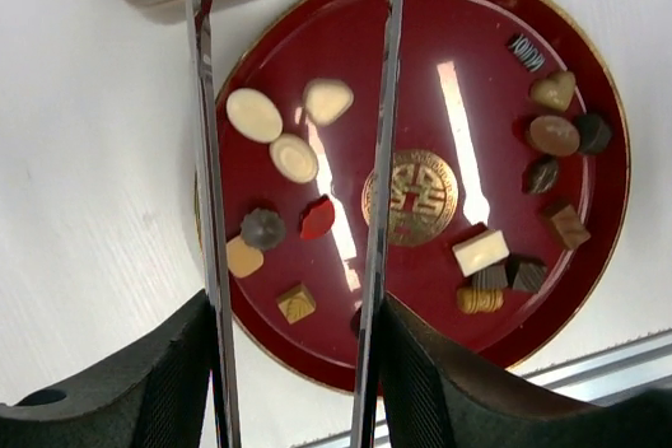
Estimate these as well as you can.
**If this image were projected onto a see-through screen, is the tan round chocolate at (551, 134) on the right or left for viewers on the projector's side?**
right

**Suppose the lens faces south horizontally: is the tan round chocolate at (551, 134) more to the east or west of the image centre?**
west

